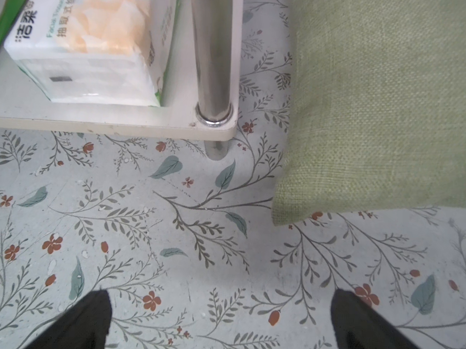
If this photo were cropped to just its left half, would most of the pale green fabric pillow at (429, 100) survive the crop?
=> no
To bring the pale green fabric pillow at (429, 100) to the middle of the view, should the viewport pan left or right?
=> right
